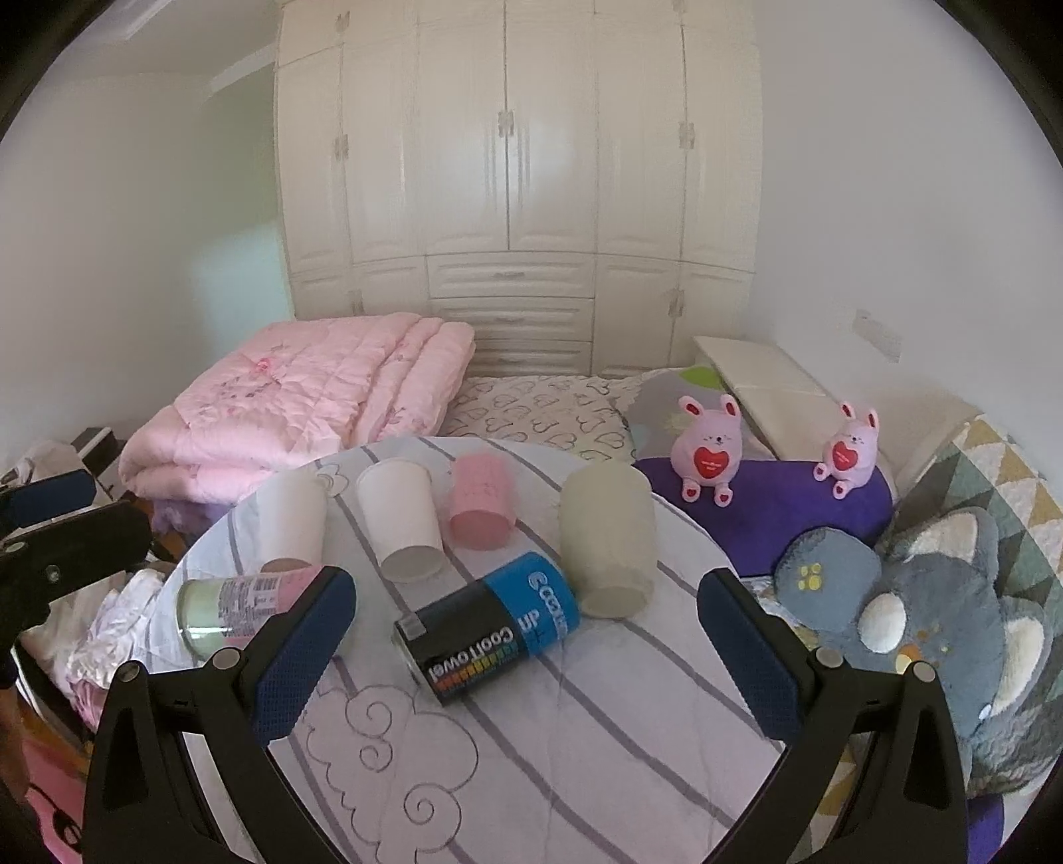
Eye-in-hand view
Width across the pink cup, please. Report lengths in inches. Just the number.

2.1

The pink cup, length end to end (inches)? Just the number.

3.3

I'd like to know which is nearer the camera: the purple cushion at (780, 502) or the pink quilt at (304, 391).

purple cushion

how far away is the pink cup from the camera in this shot
Report lengths in inches. Just the number.

12.8

